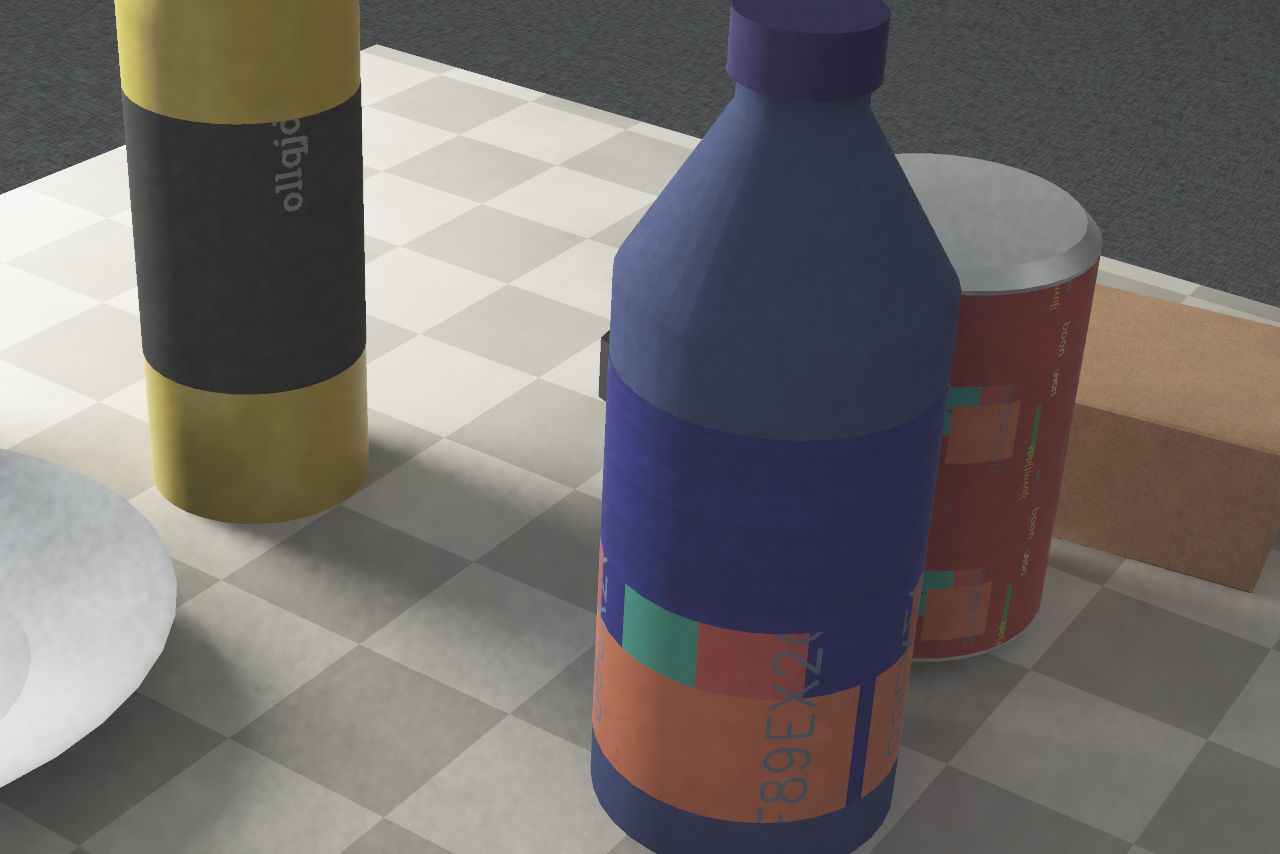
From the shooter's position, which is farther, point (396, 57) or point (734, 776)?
point (396, 57)

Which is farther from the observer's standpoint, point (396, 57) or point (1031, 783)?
point (396, 57)

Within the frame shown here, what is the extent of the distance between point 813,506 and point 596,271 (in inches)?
12.41

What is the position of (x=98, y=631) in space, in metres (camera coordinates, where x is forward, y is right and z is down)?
(0.499, -0.129, 0.049)

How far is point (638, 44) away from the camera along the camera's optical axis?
3.027m

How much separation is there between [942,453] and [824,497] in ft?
0.292

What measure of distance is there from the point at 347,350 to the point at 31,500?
9.0 centimetres

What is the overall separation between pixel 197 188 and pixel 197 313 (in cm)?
3.5

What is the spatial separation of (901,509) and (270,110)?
7.57 inches

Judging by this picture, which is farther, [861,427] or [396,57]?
[396,57]

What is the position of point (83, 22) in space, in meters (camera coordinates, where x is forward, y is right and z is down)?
(2.998, -0.796, -0.579)

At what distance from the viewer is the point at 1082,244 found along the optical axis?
0.484m

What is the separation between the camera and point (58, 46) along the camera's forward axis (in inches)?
114.55

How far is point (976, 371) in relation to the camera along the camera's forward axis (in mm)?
478

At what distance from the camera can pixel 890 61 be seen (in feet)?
9.891

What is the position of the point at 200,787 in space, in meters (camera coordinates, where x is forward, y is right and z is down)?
(0.471, -0.099, 0.081)

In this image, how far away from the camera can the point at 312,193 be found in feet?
1.724

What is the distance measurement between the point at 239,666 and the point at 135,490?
0.089m

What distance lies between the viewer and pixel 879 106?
2857 mm

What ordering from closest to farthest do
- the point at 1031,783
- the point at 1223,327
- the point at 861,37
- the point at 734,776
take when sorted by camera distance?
the point at 861,37 < the point at 734,776 < the point at 1031,783 < the point at 1223,327

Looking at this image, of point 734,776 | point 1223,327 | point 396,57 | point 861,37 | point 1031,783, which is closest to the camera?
point 861,37

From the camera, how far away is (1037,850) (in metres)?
0.465

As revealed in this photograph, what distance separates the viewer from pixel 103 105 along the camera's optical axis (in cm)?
272.9
